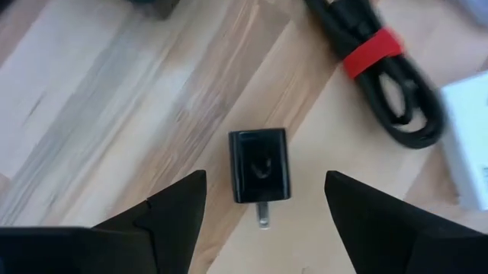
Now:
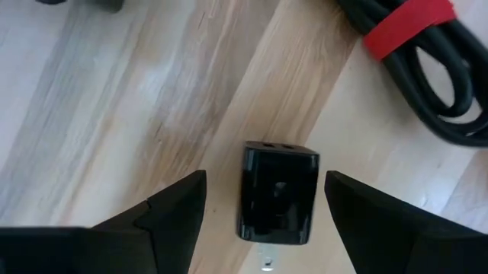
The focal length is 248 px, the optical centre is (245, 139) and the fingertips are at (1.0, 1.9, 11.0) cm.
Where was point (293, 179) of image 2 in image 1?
[269, 149]
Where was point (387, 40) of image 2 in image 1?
[358, 64]
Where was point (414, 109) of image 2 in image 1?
[377, 119]
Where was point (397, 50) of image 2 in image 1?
[365, 72]
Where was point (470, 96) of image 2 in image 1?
[412, 108]
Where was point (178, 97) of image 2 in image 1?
[197, 89]
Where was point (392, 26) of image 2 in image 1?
[361, 54]
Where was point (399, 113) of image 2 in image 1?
[368, 123]
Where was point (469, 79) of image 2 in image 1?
[412, 96]
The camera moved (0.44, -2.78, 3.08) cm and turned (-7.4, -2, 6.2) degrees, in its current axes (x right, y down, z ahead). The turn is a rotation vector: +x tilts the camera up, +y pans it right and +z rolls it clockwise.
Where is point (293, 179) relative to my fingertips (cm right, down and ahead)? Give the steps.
Same point in image 1: (269, 149)
Lens distortion: small
Without the rotation = (269, 149) rotated by (7.4, 2, -6.2) degrees = (277, 114)
Shift in y = 114 − 179 = -65 px
Pixels from centre = 114 − 139 = -25 px
Depth = (focal length × move down − pixels from centre × move ahead) ÷ shift = (248 × (-2.78) − (-25) × 3.08) ÷ (-65) = (-689.44 − (-77)) ÷ (-65) = -612.44 ÷ (-65) = 9.4 cm
Right of the camera = (x − centre x) × depth ÷ focal length = (293 − 245) × 9.4 ÷ 248 = 1.8 cm
Down from the camera = (y − centre y) × depth ÷ focal length = (179 − 139) × 9.4 ÷ 248 = 1.5 cm
Offset = (right, down, depth) − fingertips = (1.8, 1.5, 9.4) − (1.0, 1.9, 11.0) = (0.8, -0.4, -1.6) cm
If I closed now, would that point be between the fingertips? yes
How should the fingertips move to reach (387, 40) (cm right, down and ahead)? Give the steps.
Same point in image 1: (358, 64)
Lens distortion: small
Without the rotation = (358, 64) rotated by (7.4, 2, -6.2) degrees = (364, 12)
Shift in y = 12 − 40 = -28 px
Pixels from centre = 12 − 139 = -127 px
Depth = (focal length × move down − pixels from centre × move ahead) ÷ shift = (248 × (-2.78) − (-127) × 3.08) ÷ (-28) = (-689.44 − (-391.16)) ÷ (-28) = -298.28 ÷ (-28) = 10.7 cm
Right of the camera = (x − centre x) × depth ÷ focal length = (387 − 245) × 10.7 ÷ 248 = 6.1 cm
Down from the camera = (y − centre y) × depth ÷ focal length = (40 − 139) × 10.7 ÷ 248 = -4.3 cm
Offset = (right, down, depth) − fingertips = (6.1, -4.3, 10.7) − (1.0, 1.9, 11.0) = (5.1, -6.2, -0.3) cm
If I closed now, would that point be between the fingertips? no
